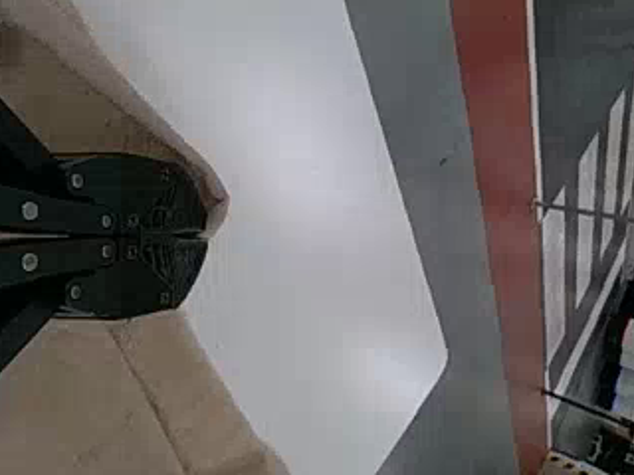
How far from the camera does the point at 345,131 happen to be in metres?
0.499

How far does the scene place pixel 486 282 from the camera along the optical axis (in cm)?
292.0

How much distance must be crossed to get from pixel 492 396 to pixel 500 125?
231.4 cm

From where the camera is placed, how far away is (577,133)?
3691 mm

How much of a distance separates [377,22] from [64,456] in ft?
5.486

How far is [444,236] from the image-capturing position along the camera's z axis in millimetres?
2367

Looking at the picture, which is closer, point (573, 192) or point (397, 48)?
point (397, 48)

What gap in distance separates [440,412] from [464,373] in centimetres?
34.3

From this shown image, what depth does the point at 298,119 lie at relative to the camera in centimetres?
44.8

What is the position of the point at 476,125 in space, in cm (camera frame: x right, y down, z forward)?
(90.0, -63.2, 234.9)

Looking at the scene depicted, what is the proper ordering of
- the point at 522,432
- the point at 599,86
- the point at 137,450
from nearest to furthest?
the point at 137,450 < the point at 599,86 < the point at 522,432

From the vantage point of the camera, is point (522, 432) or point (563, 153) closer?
point (563, 153)

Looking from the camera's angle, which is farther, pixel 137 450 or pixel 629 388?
pixel 629 388

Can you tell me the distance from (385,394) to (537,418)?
516.4 cm

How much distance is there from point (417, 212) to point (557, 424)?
5075 millimetres

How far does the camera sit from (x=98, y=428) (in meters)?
0.363

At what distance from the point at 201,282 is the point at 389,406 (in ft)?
1.474

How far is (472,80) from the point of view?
2.209 m

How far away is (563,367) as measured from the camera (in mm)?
5193

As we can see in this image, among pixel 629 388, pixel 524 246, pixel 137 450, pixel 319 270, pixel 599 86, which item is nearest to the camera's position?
pixel 137 450

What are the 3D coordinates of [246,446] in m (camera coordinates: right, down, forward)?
(-0.078, 0.234, 0.486)

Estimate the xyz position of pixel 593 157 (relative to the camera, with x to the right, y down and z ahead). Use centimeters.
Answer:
(285.1, -83.0, 418.7)

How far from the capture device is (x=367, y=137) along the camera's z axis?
52.7cm
